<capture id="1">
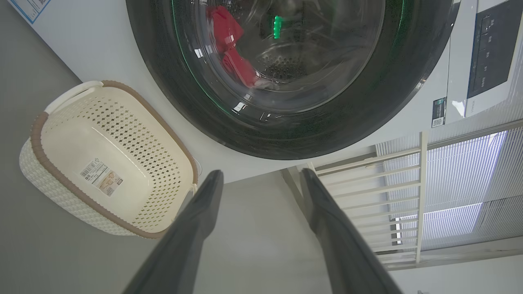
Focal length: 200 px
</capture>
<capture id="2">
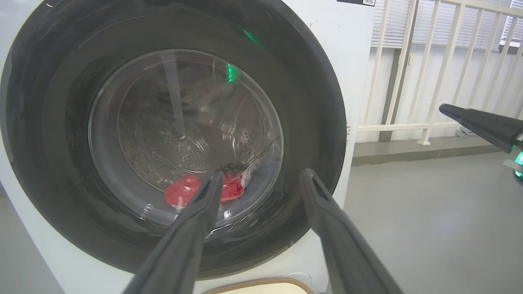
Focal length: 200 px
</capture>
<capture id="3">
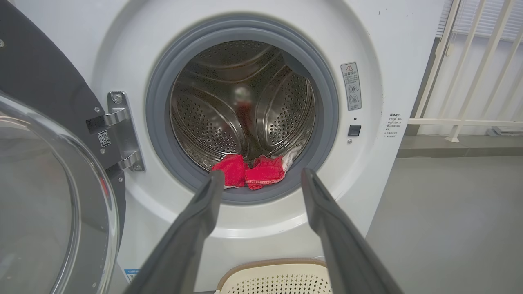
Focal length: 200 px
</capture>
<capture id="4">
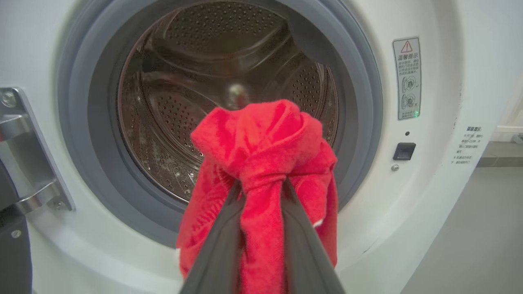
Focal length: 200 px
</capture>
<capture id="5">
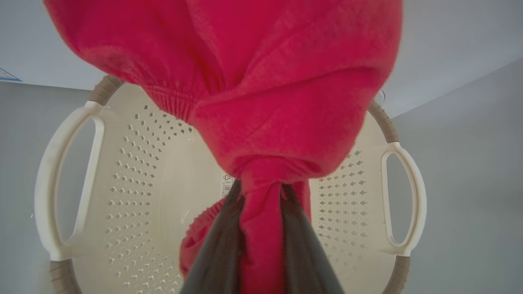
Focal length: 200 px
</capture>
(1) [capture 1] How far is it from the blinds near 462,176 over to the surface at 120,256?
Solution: 221.1cm
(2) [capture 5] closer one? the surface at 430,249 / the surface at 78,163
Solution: the surface at 78,163
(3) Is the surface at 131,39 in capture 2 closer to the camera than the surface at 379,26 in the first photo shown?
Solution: yes
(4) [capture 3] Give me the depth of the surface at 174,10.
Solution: 26.8cm
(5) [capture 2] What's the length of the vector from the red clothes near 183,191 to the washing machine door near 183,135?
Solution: 12.0cm
